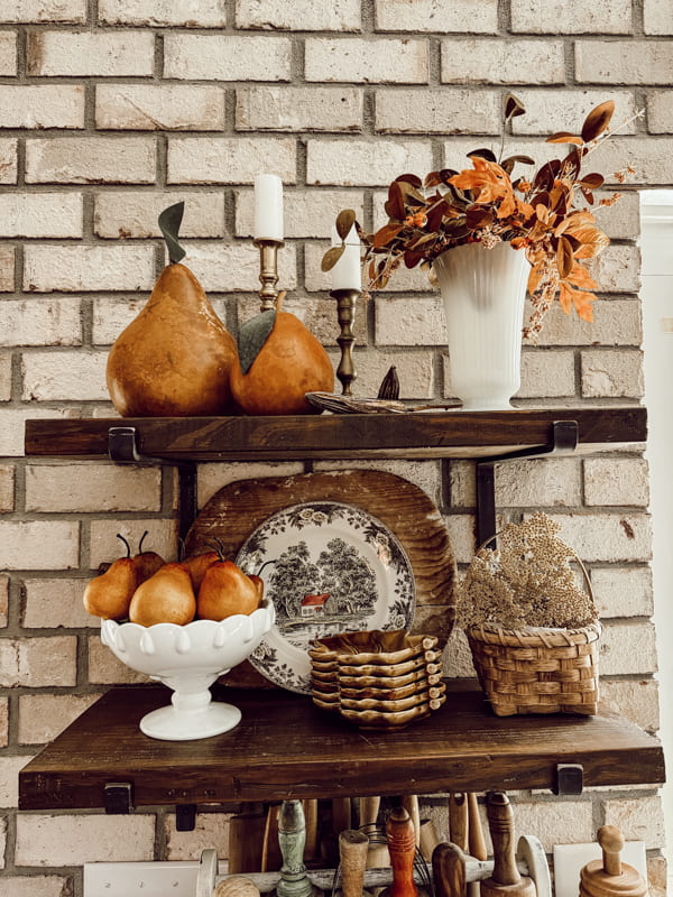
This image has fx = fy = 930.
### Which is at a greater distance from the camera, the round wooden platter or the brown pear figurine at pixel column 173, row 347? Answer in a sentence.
Of the round wooden platter and the brown pear figurine at pixel column 173, row 347, the more distant from the viewpoint is the round wooden platter.

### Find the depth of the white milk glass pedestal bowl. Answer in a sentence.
The z-distance from the camera to the white milk glass pedestal bowl is 114.1 centimeters.

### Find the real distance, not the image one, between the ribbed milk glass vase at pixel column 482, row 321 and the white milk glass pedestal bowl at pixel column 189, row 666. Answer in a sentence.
From the ribbed milk glass vase at pixel column 482, row 321 to the white milk glass pedestal bowl at pixel column 189, row 666 it is 57.4 centimeters.

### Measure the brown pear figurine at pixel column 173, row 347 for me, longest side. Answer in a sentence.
Measured along its longest side, the brown pear figurine at pixel column 173, row 347 is about 27.0 centimeters.

